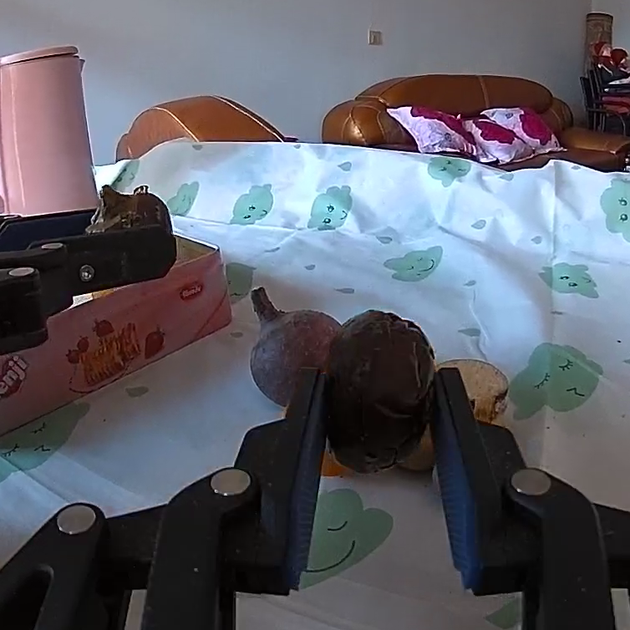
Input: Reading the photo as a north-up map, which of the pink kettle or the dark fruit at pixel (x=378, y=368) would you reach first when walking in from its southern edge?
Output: The dark fruit.
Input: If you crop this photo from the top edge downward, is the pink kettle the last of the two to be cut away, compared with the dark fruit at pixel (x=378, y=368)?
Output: No.
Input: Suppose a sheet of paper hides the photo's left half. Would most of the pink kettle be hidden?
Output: Yes.
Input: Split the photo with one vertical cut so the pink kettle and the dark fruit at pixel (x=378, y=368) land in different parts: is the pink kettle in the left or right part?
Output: Left.
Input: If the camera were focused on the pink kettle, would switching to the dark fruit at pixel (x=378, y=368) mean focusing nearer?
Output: Yes.
